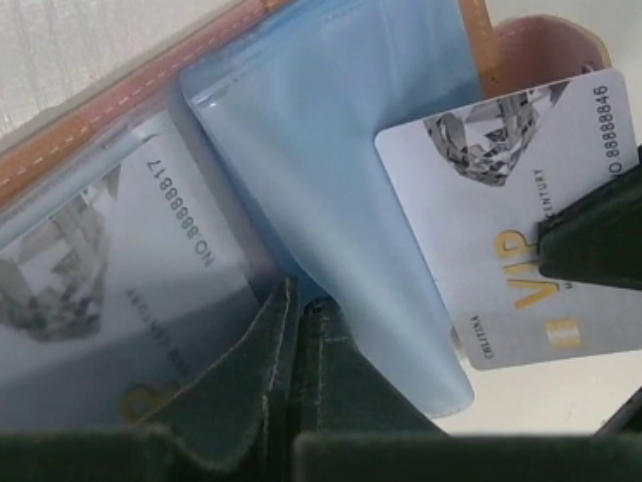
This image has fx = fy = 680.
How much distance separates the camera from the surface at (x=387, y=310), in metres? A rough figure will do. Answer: 0.15 m
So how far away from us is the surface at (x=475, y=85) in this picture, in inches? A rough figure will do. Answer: 6 in
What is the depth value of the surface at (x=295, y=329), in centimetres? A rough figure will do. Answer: 12 cm
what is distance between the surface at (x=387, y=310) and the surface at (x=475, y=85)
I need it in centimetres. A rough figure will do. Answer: 6 cm
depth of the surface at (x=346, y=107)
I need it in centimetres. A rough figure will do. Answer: 14 cm
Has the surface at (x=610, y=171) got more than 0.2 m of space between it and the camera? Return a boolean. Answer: false
